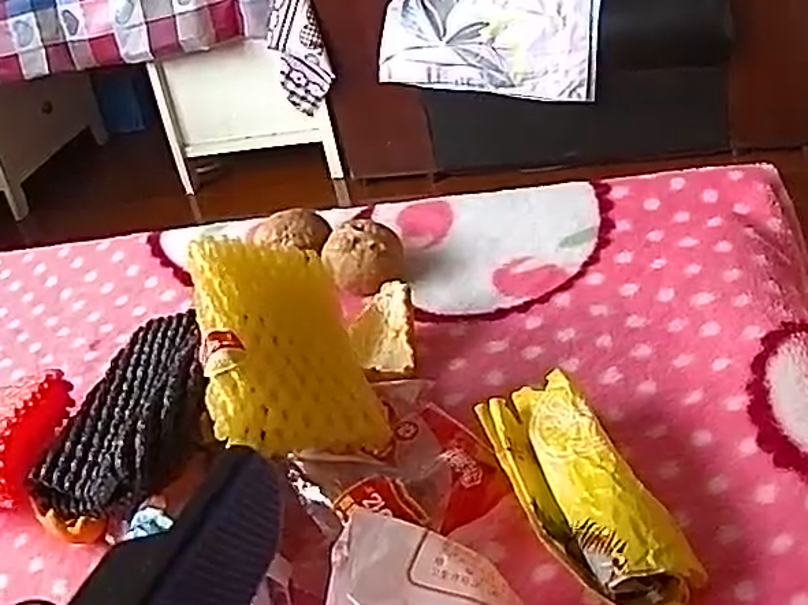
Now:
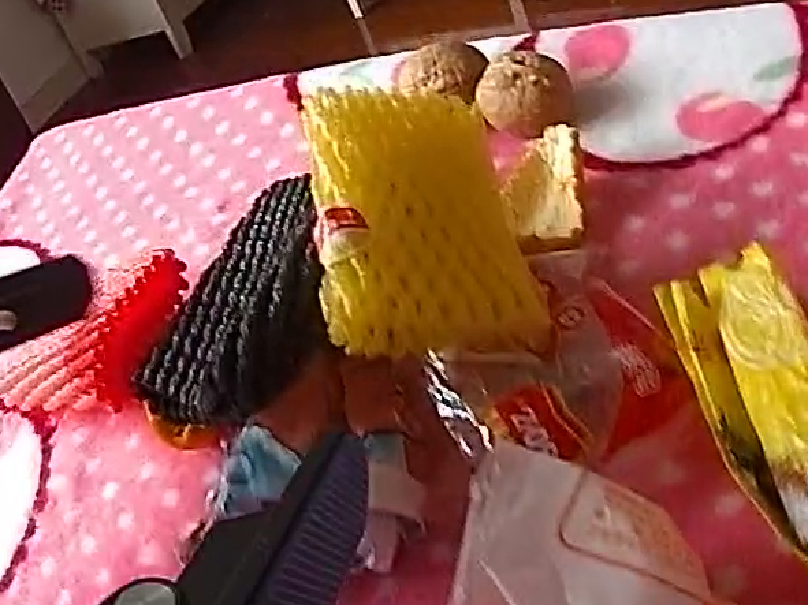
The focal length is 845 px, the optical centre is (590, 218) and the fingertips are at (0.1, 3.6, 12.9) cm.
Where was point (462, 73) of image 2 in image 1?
[310, 237]
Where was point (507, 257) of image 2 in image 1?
[356, 381]
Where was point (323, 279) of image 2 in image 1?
[208, 387]
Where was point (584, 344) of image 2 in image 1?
[419, 450]
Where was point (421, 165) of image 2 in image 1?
[284, 304]
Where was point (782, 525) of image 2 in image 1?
[589, 579]
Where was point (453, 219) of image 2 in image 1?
[310, 348]
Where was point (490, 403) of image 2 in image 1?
[344, 491]
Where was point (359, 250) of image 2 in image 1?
[237, 365]
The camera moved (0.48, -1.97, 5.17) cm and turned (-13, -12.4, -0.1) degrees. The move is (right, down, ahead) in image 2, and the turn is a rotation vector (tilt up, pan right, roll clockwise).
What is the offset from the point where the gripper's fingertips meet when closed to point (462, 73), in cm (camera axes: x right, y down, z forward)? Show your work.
Same point in image 1: (310, 237)
Lens distortion: too large to triangulate
Estimated depth: about 32.7 cm
Right of the camera = (x - centre x) * depth / focal length = (462 - 590) * 32.7 / 845 = -5.0 cm
Down from the camera = (y - centre y) * depth / focal length = (73 - 218) * 32.7 / 845 = -5.6 cm
From the fingertips = (right, down, depth) - fingertips = (-5.0, -5.6, 32.7) - (0.1, 3.6, 12.9) = (-5.1, -9.2, 19.8) cm
Between the fingers? no
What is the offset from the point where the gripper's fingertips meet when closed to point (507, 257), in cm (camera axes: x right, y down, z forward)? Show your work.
Same point in image 1: (356, 381)
Lens distortion: too large to triangulate
Estimated depth: about 22.2 cm
Right of the camera = (x - centre x) * depth / focal length = (507 - 590) * 22.2 / 845 = -2.2 cm
Down from the camera = (y - centre y) * depth / focal length = (257 - 218) * 22.2 / 845 = 1.0 cm
From the fingertips = (right, down, depth) - fingertips = (-2.2, 1.0, 22.2) - (0.1, 3.6, 12.9) = (-2.3, -2.6, 9.3) cm
Between the fingers? no
